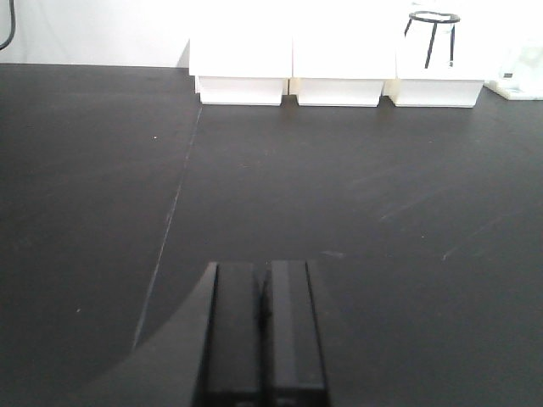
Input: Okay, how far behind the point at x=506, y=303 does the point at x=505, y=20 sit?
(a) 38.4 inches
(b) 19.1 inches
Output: b
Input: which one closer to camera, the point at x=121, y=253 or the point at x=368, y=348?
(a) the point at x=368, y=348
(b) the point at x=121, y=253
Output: a
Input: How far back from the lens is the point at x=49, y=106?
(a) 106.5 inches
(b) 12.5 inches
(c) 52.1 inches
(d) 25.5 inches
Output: d
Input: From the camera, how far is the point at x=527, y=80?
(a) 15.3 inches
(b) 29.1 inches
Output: b
